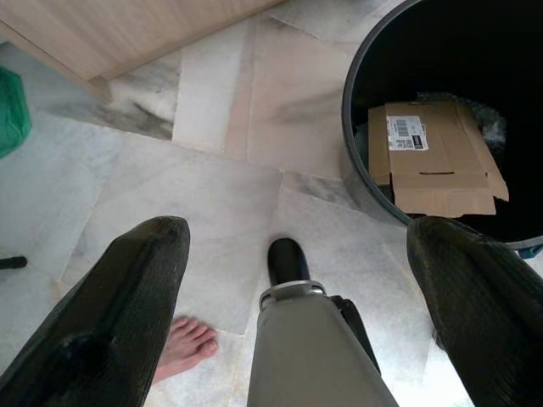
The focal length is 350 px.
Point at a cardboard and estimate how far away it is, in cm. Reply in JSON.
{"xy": [437, 157], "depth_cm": 44.4}
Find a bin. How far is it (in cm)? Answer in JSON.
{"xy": [349, 128], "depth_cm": 36.5}
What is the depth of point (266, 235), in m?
0.64
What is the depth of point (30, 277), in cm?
67.2
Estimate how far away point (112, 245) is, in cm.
7.7
